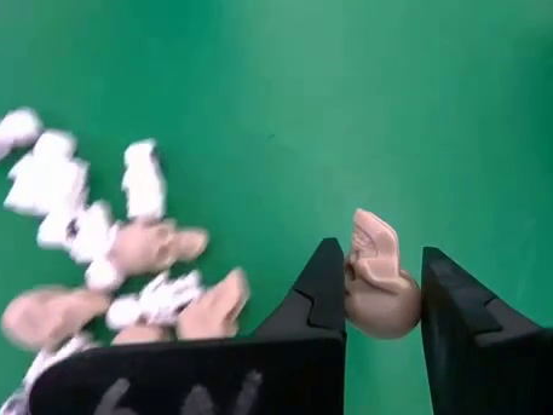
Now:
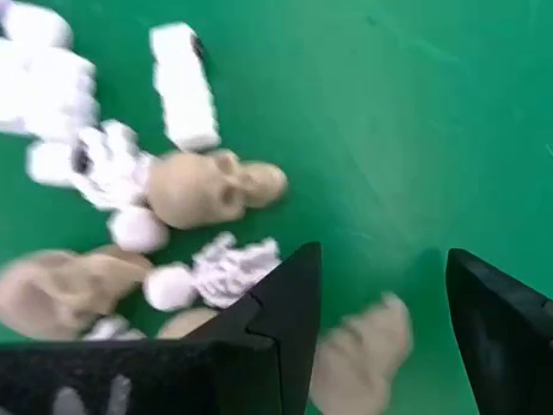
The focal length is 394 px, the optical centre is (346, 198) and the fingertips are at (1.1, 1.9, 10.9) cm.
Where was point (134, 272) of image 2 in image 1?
[99, 304]
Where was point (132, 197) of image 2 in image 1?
[102, 254]
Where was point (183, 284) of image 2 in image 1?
[131, 310]
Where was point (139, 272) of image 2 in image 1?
[102, 303]
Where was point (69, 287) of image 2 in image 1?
[56, 313]
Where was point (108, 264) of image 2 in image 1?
[84, 297]
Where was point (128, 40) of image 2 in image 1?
[111, 154]
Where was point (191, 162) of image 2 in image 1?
[142, 232]
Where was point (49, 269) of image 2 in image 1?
[43, 301]
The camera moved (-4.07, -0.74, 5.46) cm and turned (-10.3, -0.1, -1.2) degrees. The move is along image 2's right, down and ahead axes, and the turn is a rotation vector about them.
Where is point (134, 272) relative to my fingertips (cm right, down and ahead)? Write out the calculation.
Match in image 1: (99, 304)
Lens distortion: small
Corrected for the turn = (99, 304) rotated by (10.3, 0.1, 1.2) degrees = (106, 226)
Shift in y = 226 - 272 = -46 px
Pixels from centre = 226 - 198 = 28 px
Depth = (focal length * move down - pixels from centre * move ahead) / shift = (394 * (-0.74) - 28 * 5.46) / (-46) = (-291.56 - 152.88) / (-46) = -444.44 / (-46) = 9.7 cm
Right of the camera = (x - centre x) * depth / focal length = (134 - 346) * 9.7 / 394 = -5.2 cm
Down from the camera = (y - centre y) * depth / focal length = (272 - 198) * 9.7 / 394 = 1.8 cm
Offset = (right, down, depth) - fingertips = (-5.2, 1.8, 9.7) - (1.1, 1.9, 10.9) = (-6.3, -0.1, -1.2) cm
Between the fingers? no
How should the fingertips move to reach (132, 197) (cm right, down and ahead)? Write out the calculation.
Match in image 1: (102, 254)
Lens distortion: small, but there's too little parallax to triangulate reliably
Depth ≈ 9.8 cm
Right of the camera = (x - centre x) * depth / focal length = (132 - 346) * 9.8 / 394 = -5.3 cm
Down from the camera = (y - centre y) * depth / focal length = (197 - 198) * 9.8 / 394 = 0.0 cm
Offset = (right, down, depth) - fingertips = (-5.3, 0.0, 9.8) - (1.1, 1.9, 10.9) = (-6.4, -1.9, -1.1) cm
Between the fingers? no
